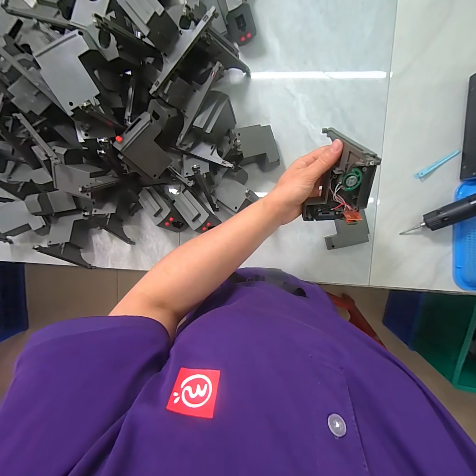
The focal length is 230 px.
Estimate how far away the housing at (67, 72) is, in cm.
29.5
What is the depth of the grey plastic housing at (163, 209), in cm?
44.5
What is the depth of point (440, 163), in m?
0.417
